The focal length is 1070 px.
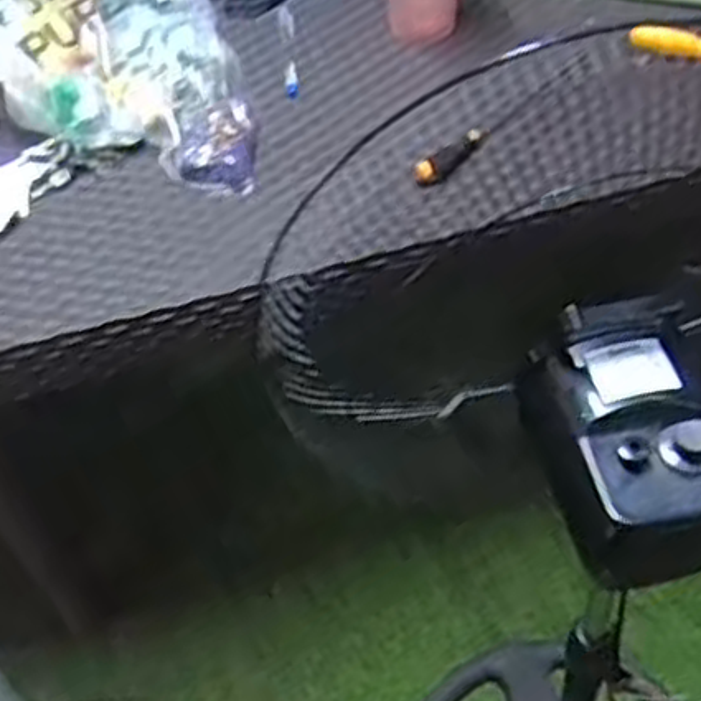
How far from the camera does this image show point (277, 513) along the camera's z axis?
1509 millimetres

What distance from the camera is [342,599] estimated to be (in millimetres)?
1486

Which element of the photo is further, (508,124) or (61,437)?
(61,437)

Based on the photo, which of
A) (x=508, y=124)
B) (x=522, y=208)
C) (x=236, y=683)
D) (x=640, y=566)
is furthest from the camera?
(x=236, y=683)

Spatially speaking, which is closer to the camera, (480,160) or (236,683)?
(480,160)

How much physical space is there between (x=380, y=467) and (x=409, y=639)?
247mm

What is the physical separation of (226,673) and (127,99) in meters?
0.777

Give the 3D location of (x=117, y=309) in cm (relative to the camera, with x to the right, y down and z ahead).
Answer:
(-20.1, -3.4, 94.7)

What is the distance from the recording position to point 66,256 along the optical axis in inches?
39.39

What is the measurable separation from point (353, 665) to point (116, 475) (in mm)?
421

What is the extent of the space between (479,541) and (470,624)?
11.7cm

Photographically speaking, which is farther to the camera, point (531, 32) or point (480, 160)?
point (531, 32)

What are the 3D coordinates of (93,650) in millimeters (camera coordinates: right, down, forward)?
(-366, 427, 1499)

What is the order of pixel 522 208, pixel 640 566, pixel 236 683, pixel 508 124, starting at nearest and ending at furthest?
pixel 640 566, pixel 522 208, pixel 508 124, pixel 236 683

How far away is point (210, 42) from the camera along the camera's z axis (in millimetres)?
1046

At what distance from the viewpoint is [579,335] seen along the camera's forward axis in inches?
27.07

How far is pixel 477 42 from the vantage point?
117.6 cm

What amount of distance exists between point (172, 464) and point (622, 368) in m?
0.924

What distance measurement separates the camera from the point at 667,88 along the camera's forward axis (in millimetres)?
1173

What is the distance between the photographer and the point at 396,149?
109.4 centimetres

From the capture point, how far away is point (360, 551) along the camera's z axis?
4.966 feet

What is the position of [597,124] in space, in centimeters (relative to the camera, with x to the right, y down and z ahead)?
(25.7, -23.1, 112.9)

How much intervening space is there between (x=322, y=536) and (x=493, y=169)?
2.154 feet
